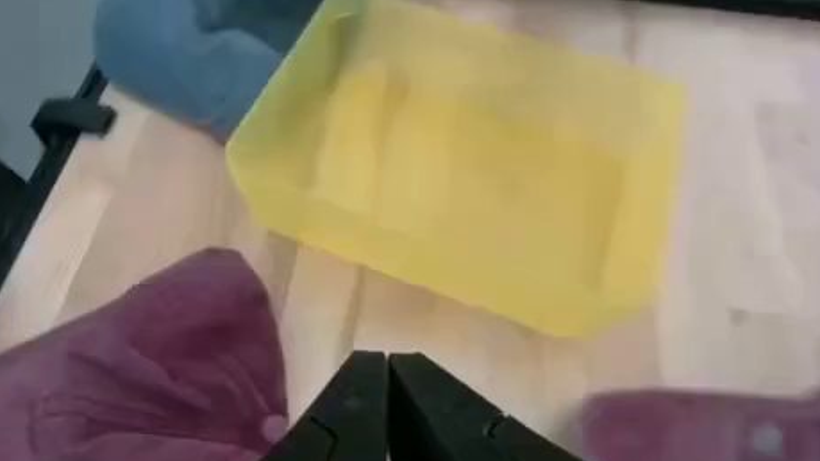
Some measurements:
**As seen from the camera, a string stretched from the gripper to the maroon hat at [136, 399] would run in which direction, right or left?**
left

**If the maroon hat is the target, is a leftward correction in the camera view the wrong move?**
no

